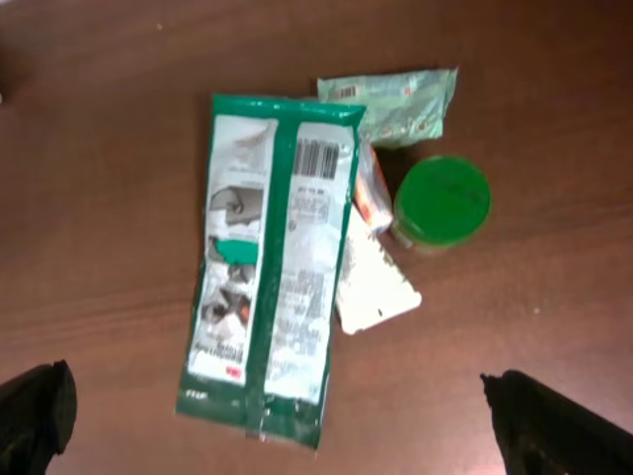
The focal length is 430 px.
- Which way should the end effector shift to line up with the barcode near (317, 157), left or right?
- Right.
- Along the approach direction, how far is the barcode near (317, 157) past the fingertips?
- Approx. 282 mm.
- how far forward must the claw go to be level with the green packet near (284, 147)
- Approx. 296 mm.
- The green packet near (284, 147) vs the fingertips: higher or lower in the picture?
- Higher.
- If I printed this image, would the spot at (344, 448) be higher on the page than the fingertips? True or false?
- False.
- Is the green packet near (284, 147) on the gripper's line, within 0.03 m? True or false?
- True.
